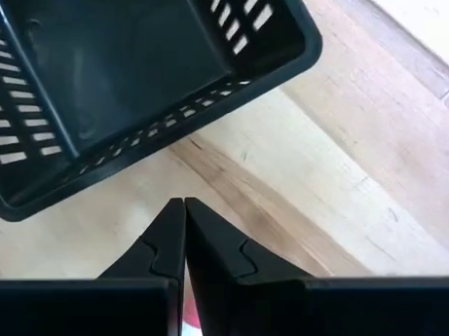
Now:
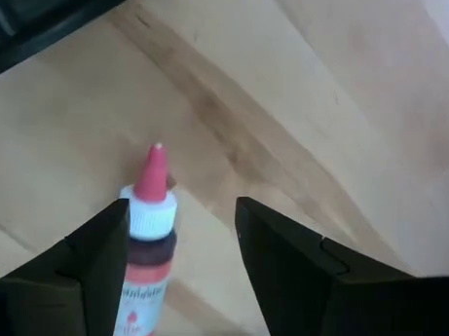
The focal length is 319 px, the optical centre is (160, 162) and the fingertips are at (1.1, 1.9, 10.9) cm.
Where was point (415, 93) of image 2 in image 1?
out of view
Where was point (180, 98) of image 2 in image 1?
[231, 213]
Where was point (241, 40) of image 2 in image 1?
[288, 160]
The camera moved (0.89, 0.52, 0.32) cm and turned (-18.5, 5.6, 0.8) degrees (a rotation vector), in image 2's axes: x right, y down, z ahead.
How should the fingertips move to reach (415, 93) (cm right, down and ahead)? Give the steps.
Match in image 1: out of view, so can't triangulate
Estimated depth: about 15.1 cm
Right of the camera = (x - centre x) * depth / focal length = (415 - 160) * 15.1 / 319 = 12.1 cm
Down from the camera = (y - centre y) * depth / focal length = (93 - 162) * 15.1 / 319 = -3.3 cm
From the fingertips = (right, down, depth) - fingertips = (12.1, -3.3, 15.1) - (1.1, 1.9, 10.9) = (11.0, -5.2, 4.2) cm
If I closed now, would that point be between the fingertips? no
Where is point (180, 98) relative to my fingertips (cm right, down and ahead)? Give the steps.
Match in image 1: (231, 213)
Lens distortion: small
Corrected for the turn = (231, 213) rotated by (18.5, -5.6, -0.8) degrees = (199, 108)
Disparity in x = 199 - 180 = 19 px
Pixels from centre = 199 - 160 = 39 px
Depth = (focal length * move right - pixels from centre * move ahead) / disparity = (319 * 0.89 - 39 * 0.32) / 19 = (283.91 - 12.48) / 19 = 271.43 / 19 = 14.3 cm
Right of the camera = (x - centre x) * depth / focal length = (180 - 160) * 14.3 / 319 = 0.9 cm
Down from the camera = (y - centre y) * depth / focal length = (98 - 162) * 14.3 / 319 = -2.9 cm
From the fingertips = (right, down, depth) - fingertips = (0.9, -2.9, 14.3) - (1.1, 1.9, 10.9) = (-0.2, -4.8, 3.4) cm
If I closed now, would that point be between the fingertips? no
